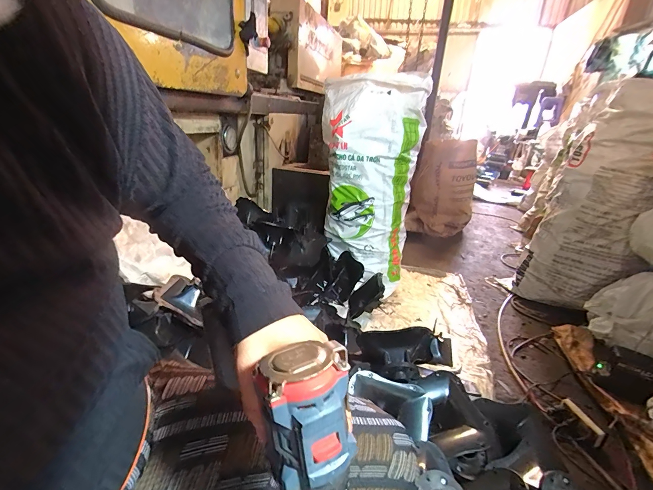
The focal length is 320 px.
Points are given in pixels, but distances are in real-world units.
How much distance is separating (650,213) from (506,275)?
620 mm

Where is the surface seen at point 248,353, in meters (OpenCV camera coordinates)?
(-0.060, 0.083, 0.242)

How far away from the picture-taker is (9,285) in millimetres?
150

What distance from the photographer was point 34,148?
0.16 m

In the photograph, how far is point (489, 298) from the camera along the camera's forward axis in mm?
1443

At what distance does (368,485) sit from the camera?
1.107 ft

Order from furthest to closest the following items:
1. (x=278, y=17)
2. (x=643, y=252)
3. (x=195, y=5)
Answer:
(x=278, y=17) > (x=643, y=252) > (x=195, y=5)

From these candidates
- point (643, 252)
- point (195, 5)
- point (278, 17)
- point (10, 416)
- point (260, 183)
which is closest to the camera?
point (10, 416)

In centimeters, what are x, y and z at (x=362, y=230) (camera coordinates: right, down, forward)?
(15.0, -6.1, 131.1)

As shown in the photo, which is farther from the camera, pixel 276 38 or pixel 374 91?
pixel 276 38

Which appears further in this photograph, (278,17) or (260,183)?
(278,17)

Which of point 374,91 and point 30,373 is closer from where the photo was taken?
point 30,373

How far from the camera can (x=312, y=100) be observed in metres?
2.24

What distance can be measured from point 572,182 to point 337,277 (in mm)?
1034

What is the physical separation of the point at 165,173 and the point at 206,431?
0.905 feet

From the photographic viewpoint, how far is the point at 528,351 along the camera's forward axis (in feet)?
3.62

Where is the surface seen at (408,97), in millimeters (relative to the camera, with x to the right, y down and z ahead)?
(288, -521, 1111)

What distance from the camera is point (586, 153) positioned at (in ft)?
4.04

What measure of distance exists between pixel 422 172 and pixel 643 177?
3.444 feet

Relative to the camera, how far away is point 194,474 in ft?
1.06

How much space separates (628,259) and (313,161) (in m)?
1.61

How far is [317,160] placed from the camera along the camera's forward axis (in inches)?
80.55

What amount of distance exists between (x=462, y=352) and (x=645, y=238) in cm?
74.9
